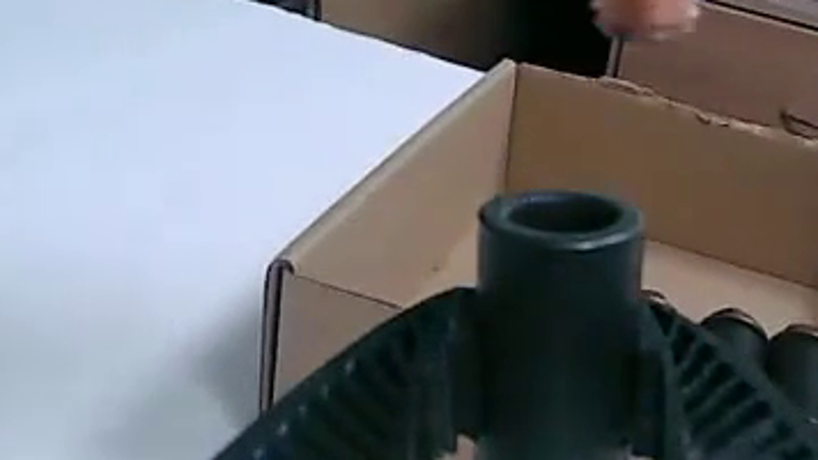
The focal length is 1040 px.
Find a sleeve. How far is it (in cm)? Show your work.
Pixel: (561, 311)
Edge pixels: (483, 359), (641, 362)
Apparent span = sqrt((641 - 483)**2 + (362 - 359)**2) = 158 px
Real span ~ 1.9 cm
Distance from the camera = focal length * real span / apparent span = 1040 * 1.9 / 158 = 12.5 cm
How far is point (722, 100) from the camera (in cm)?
105.4
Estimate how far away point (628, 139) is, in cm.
33.0
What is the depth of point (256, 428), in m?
0.104
